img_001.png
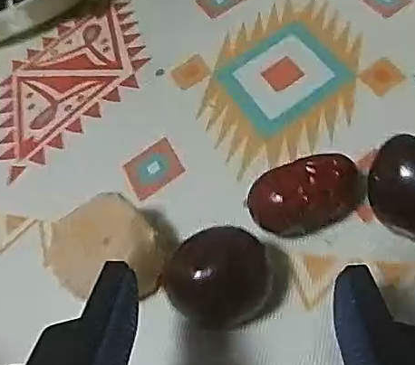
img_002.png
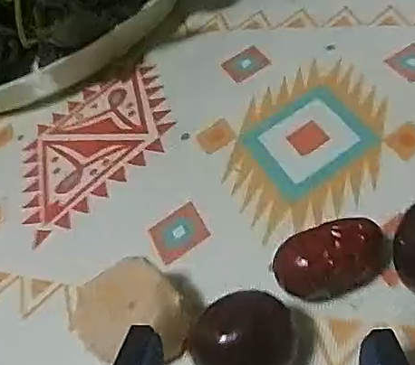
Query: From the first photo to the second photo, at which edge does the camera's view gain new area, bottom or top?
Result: Top
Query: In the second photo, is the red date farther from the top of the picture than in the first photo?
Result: Yes
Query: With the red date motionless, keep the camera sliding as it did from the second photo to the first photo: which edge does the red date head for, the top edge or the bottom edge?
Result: The top edge
